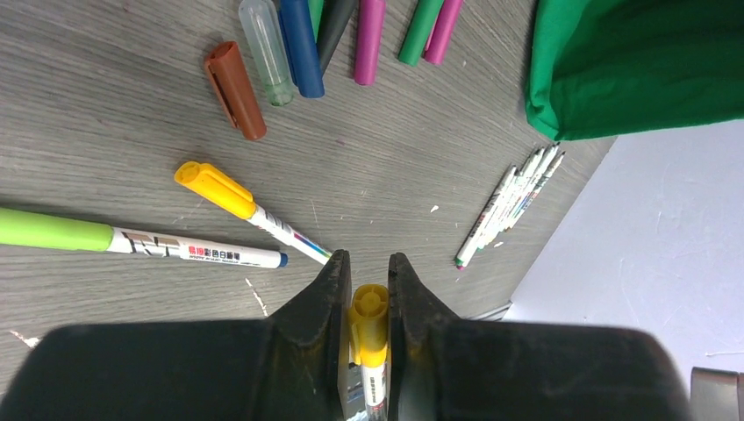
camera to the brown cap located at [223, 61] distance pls I'd estimate 14.2 cm.
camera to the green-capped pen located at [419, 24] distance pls I'd estimate 20.4 cm.
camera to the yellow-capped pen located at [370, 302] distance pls I'd estimate 13.6 cm.
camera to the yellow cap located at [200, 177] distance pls I'd estimate 16.1 cm.
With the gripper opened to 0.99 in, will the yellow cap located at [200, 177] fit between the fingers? yep
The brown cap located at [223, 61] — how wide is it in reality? About 1.4 cm.
